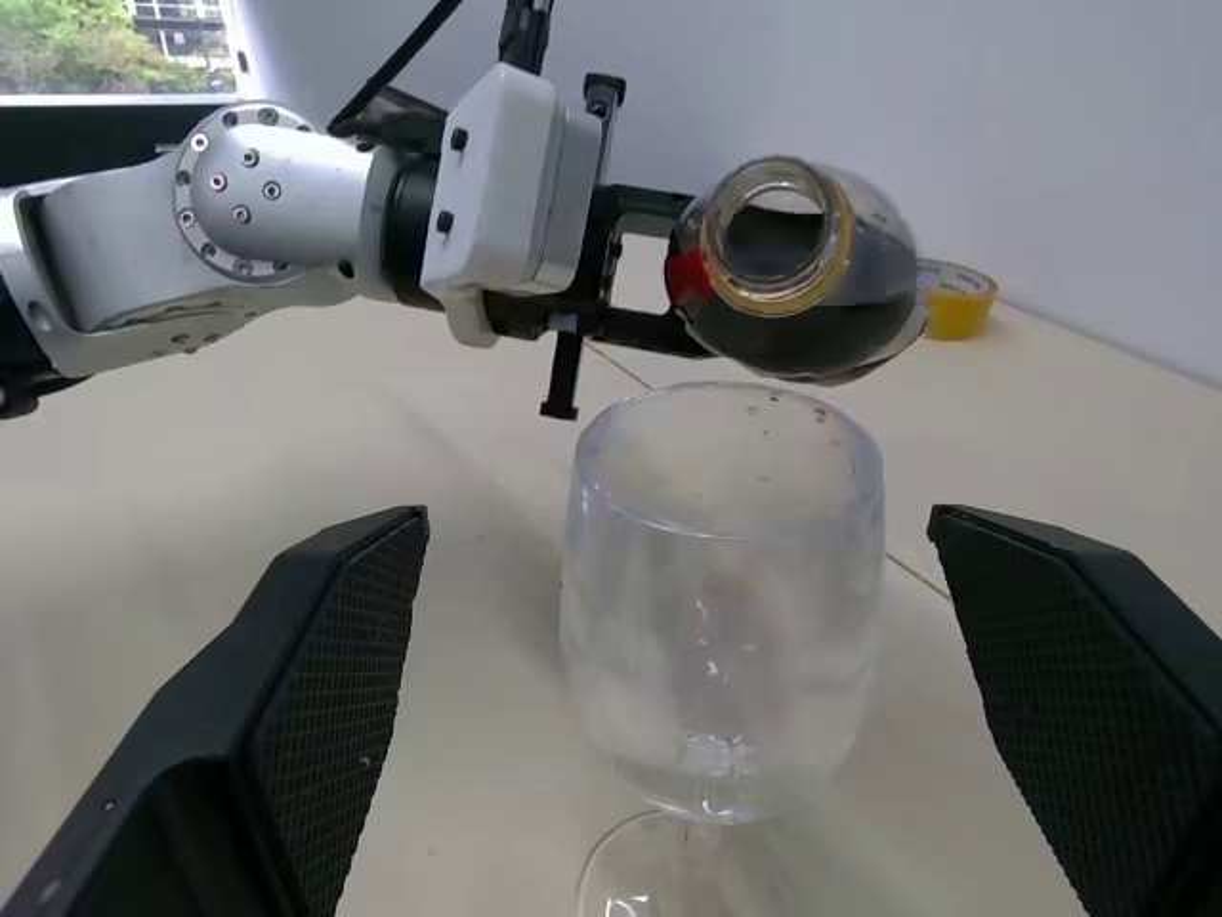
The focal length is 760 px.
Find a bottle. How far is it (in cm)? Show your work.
Location: (770, 297)
Edges: (774, 375), (826, 167)
Span in pixels = sqrt((826 - 774)^2 + (375 - 167)^2) = 214 px
True span ≈ 4.8 cm
Distance = focal length * true span / span in pixels = 760 * 4.8 / 214 = 17.0 cm
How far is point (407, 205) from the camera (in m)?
0.229
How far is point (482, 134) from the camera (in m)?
0.172
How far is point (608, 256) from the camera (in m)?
0.226
